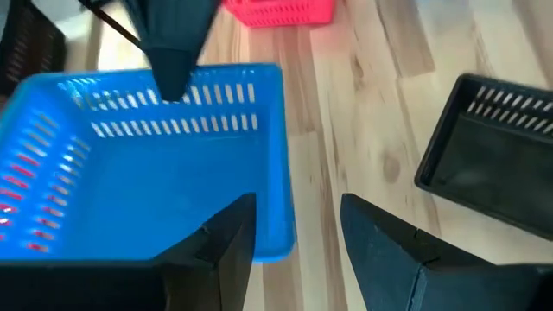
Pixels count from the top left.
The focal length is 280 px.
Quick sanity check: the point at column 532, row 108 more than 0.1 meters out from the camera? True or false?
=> True.
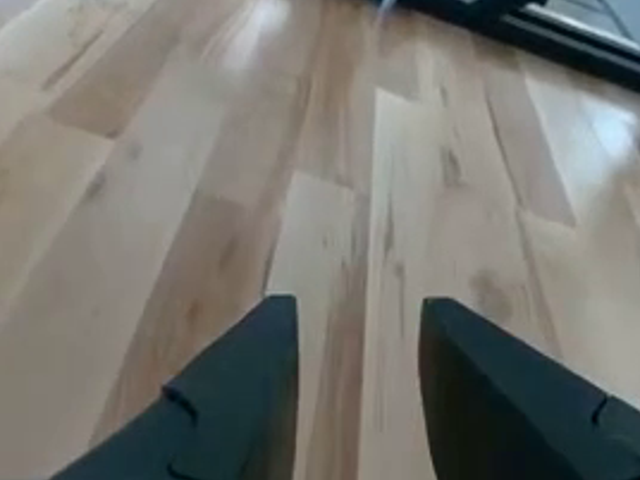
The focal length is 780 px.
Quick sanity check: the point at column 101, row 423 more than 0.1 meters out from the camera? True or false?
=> True.
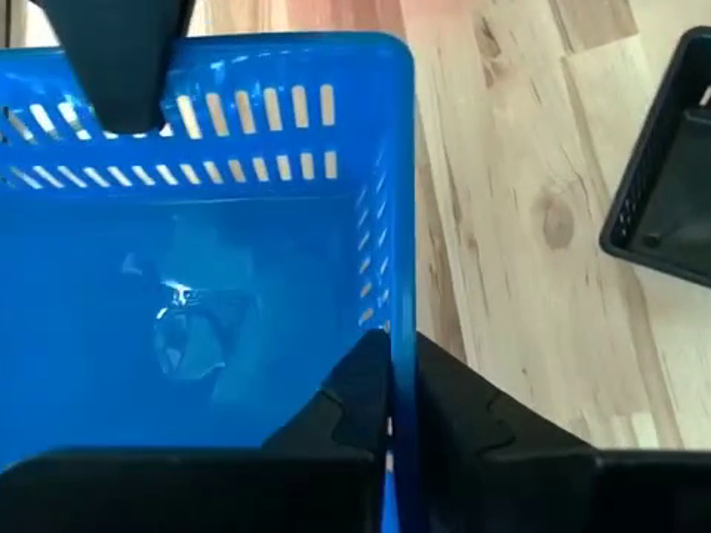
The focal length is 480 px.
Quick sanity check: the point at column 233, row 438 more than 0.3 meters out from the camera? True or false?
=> False.
